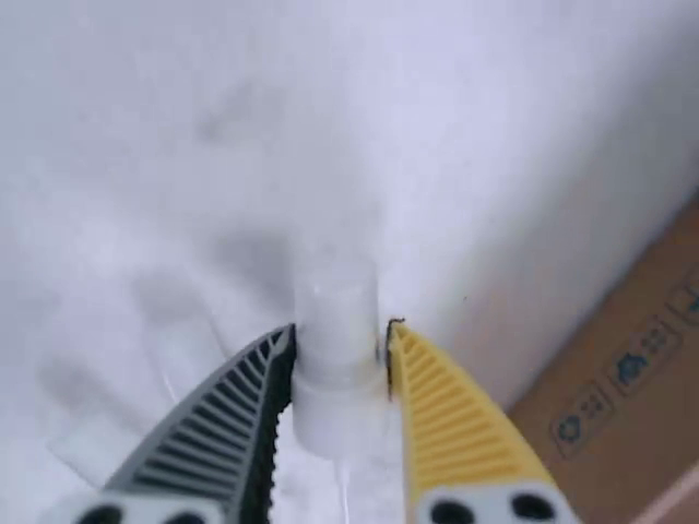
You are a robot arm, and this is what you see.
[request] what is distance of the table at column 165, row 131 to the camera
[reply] It's 11.8 cm away.
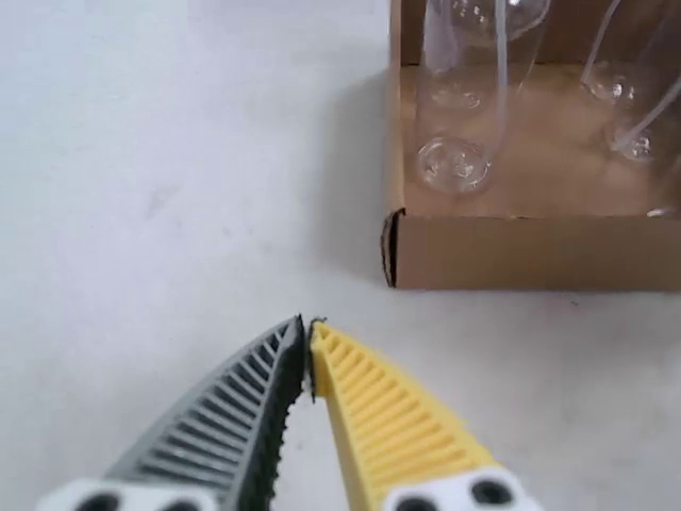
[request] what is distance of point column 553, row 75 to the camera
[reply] It's 28.6 cm away.
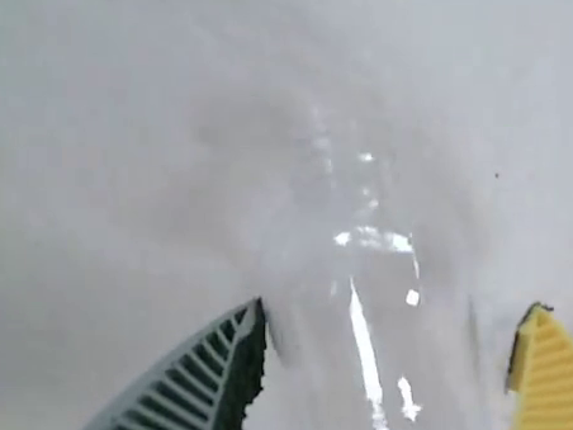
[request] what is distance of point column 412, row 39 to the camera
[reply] It's 11.0 cm away.
